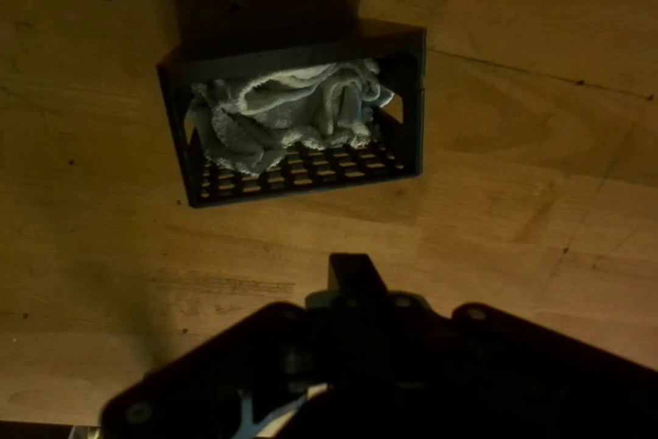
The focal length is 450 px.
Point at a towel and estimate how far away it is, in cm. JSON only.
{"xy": [307, 105], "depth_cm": 29.6}
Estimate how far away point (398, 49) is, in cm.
22.3
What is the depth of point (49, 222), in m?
0.396
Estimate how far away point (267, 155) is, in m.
0.287
